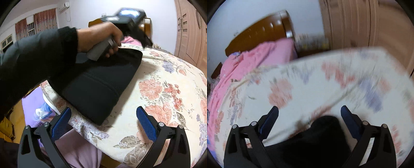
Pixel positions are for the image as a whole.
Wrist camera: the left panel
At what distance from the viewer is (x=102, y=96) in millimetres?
120

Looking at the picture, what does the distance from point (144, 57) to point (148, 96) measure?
0.229 meters

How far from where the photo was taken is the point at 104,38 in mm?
156

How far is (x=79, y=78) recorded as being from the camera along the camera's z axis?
14.2 cm

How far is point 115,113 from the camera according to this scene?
142 millimetres

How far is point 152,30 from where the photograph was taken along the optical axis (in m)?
1.168

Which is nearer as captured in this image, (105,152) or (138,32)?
(105,152)

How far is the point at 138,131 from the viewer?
0.356ft

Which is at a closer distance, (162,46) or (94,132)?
(94,132)

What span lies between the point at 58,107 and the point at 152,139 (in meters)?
0.194

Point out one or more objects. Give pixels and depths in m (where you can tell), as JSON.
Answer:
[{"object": "black pants", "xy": [98, 82], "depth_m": 0.134}, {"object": "bed", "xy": [161, 90], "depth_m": 0.166}, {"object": "wooden wardrobe", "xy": [191, 32]}, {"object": "dark sleeve", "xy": [38, 58]}]

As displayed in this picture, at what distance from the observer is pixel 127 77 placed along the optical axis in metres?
0.163

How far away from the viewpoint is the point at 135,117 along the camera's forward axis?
0.128 metres

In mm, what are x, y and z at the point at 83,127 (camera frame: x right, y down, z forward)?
(-37, 76, 128)

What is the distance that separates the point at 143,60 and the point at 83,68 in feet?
0.836

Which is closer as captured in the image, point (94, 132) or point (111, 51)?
point (94, 132)

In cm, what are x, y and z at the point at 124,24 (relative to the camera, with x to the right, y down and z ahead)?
(4.5, -13.9, 13.8)

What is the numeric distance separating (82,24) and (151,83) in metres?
3.005
